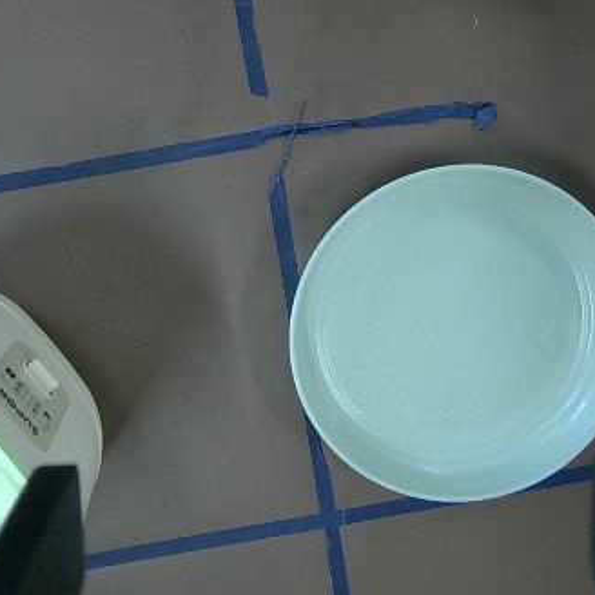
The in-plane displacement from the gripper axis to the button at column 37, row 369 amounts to 0.127 metres to the left and 0.067 metres down.
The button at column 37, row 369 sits 0.288 metres from the gripper's fingertips.
